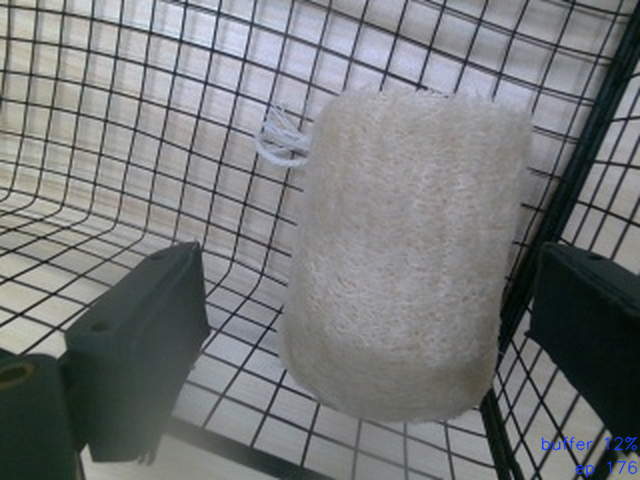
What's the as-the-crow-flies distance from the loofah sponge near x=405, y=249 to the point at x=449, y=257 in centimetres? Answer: Roughly 1.0 centimetres
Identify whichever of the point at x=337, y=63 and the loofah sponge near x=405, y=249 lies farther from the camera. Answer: The point at x=337, y=63
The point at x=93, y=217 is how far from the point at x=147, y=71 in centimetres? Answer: Roughly 6.7 centimetres
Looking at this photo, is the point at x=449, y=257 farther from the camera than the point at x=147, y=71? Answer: No
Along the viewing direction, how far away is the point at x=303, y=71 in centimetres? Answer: Roughly 15.7 centimetres
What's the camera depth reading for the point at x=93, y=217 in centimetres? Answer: Roughly 19.0 centimetres
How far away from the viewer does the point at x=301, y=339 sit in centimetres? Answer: Roughly 11.5 centimetres
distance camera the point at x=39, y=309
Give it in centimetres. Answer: Roughly 20.7 centimetres
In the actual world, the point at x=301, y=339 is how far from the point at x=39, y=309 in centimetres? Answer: Roughly 15.8 centimetres
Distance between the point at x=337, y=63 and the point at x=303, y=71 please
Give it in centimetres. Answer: Roughly 1.3 centimetres
